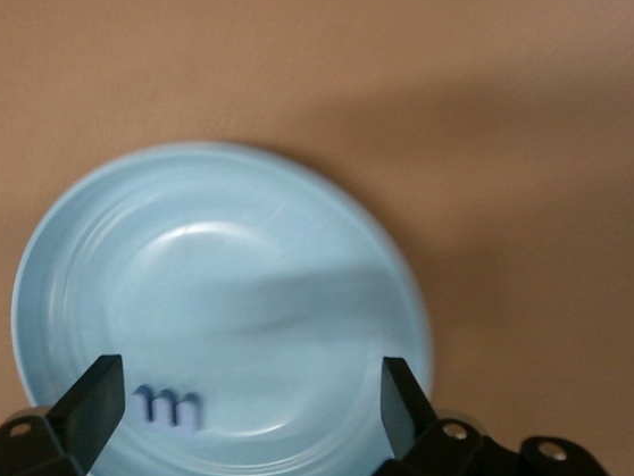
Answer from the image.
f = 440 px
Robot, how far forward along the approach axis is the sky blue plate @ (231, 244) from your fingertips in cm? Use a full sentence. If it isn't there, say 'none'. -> The forward distance from the fingertips along the gripper's pointing direction to the sky blue plate @ (231, 244) is 5.1 centimeters.
